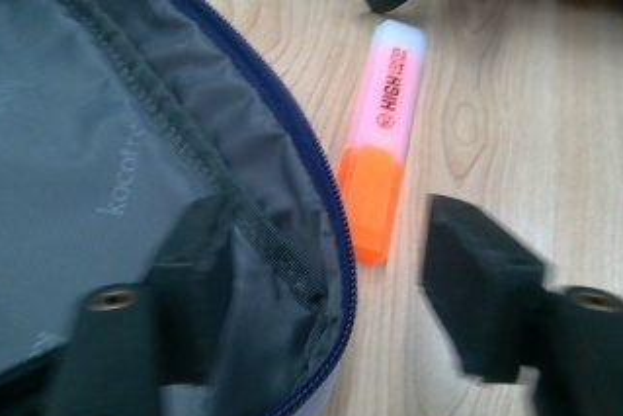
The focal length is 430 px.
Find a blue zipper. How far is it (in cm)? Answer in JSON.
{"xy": [278, 98], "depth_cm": 13.9}
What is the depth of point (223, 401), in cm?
11.3
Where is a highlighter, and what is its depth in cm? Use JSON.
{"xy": [373, 159], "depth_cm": 16.0}
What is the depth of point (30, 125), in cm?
14.8
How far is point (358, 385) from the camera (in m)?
0.14
